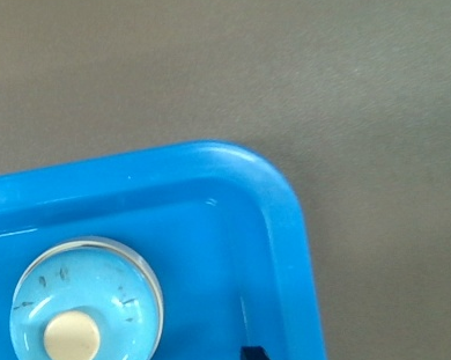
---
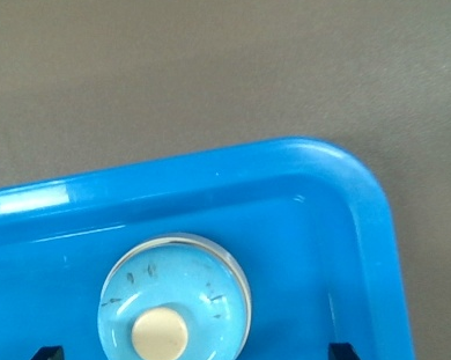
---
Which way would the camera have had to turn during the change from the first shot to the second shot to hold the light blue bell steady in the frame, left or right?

right

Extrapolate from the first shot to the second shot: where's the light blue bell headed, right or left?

right

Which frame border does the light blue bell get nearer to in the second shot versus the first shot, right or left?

right

